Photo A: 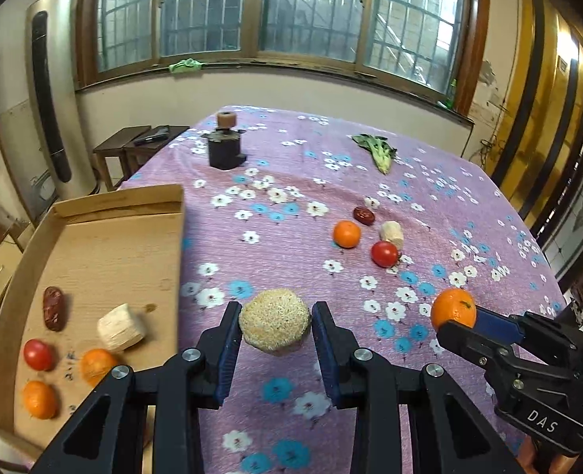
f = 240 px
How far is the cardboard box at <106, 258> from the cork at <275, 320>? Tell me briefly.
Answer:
Somewhere around 22.2 centimetres.
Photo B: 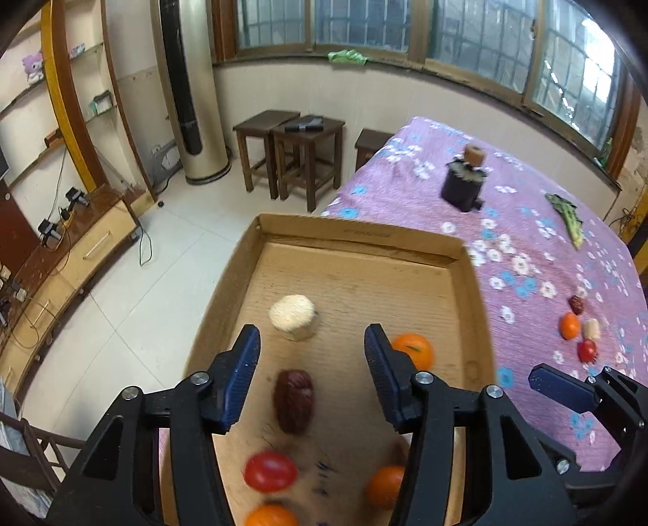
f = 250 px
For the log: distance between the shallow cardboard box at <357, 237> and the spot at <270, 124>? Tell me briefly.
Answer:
Best guess: 126.4 centimetres.
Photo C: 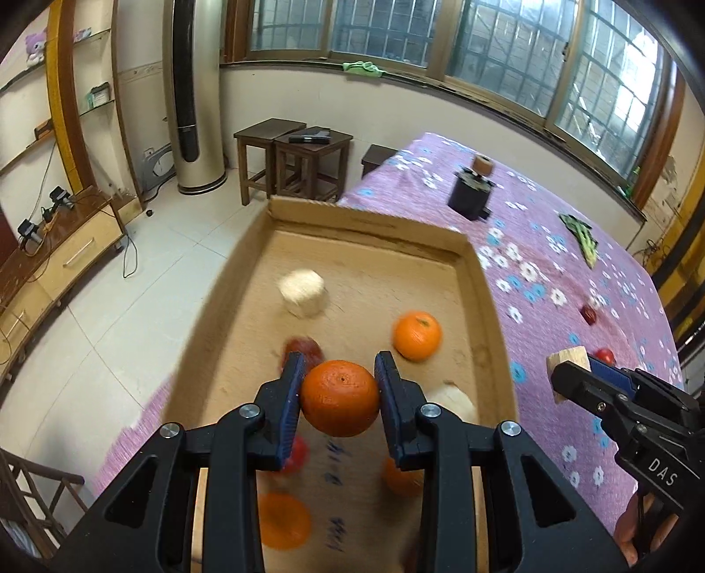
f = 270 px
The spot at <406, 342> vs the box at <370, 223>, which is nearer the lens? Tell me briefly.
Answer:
the spot at <406, 342>
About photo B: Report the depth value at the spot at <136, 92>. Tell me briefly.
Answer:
It's about 106.6 centimetres away.
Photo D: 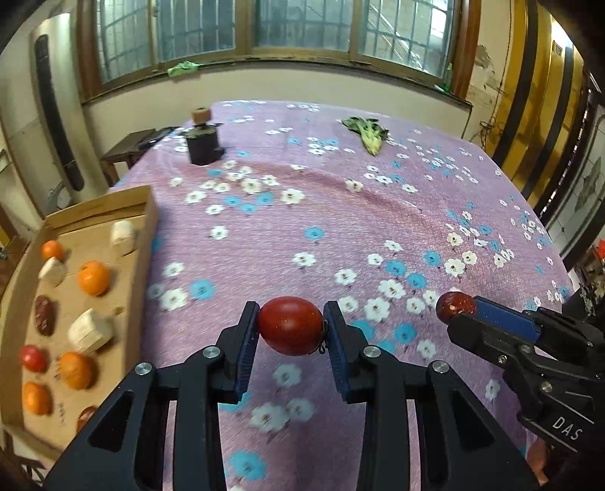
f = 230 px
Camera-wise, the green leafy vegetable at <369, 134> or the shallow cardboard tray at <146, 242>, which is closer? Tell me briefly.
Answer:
I'd say the shallow cardboard tray.
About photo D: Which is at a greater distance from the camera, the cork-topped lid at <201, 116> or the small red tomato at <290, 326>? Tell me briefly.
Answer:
The cork-topped lid, I'd say.
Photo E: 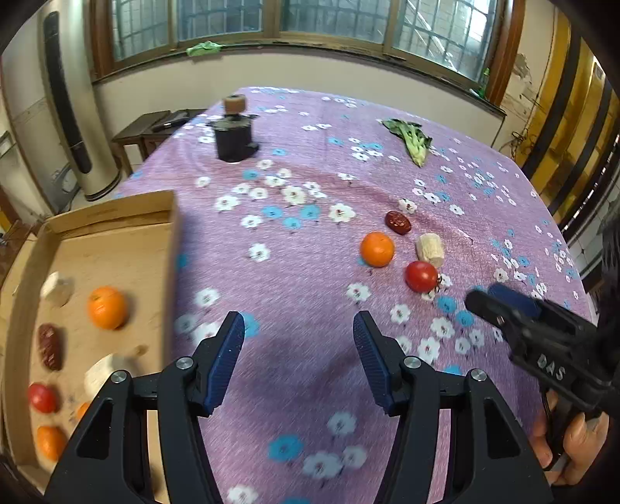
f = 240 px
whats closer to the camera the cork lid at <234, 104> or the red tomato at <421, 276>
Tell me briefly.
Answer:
The nearer one is the red tomato.
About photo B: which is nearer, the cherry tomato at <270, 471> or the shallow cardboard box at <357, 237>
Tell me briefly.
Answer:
The cherry tomato is nearer.
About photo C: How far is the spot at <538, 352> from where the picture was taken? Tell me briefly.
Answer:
22.1 centimetres from the camera.
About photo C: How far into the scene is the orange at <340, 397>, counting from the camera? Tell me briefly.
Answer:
I'd say 9.5 centimetres.
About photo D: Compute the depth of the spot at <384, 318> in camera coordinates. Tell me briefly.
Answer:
18.8 centimetres or so.
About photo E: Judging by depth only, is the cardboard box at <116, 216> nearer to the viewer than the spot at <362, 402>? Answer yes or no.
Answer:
no
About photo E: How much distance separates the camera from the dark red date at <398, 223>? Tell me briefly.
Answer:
Somewhere near 24.2 centimetres.
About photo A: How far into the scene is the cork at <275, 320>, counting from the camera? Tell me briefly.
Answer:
Close to 10.1 centimetres.
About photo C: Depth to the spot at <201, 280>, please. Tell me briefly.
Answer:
It's 116.4 centimetres away.
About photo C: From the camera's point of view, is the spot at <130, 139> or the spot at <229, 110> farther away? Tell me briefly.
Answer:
The spot at <229, 110>, by depth.
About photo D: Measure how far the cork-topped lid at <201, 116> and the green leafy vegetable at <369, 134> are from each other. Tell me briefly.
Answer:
Approximately 31.6 centimetres.
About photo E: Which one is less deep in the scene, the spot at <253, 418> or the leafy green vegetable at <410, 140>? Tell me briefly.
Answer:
The spot at <253, 418>, I think.
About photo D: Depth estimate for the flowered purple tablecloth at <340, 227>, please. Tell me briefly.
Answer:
It's 26.0 centimetres away.
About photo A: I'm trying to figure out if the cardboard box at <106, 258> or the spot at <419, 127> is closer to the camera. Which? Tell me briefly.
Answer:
Closer: the cardboard box at <106, 258>
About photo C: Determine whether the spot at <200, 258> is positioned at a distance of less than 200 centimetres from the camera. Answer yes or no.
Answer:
yes
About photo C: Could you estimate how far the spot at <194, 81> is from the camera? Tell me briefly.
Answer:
Around 103.1 centimetres.
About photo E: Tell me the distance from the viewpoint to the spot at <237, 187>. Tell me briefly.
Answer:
Its depth is about 27.4 centimetres.
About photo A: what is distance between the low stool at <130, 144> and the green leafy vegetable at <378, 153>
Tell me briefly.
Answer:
129.1 centimetres or so.
